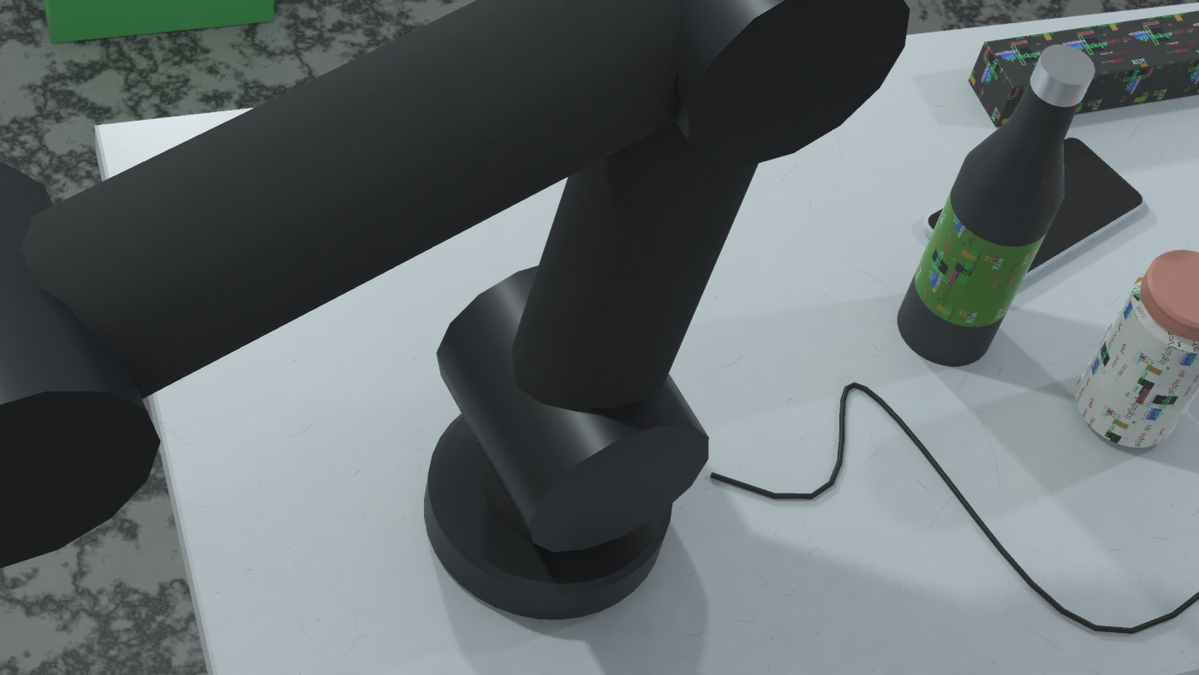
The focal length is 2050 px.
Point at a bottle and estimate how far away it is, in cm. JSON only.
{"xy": [995, 218], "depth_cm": 115.3}
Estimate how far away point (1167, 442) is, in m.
1.247
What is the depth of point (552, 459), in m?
0.999
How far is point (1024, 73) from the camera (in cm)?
137.1
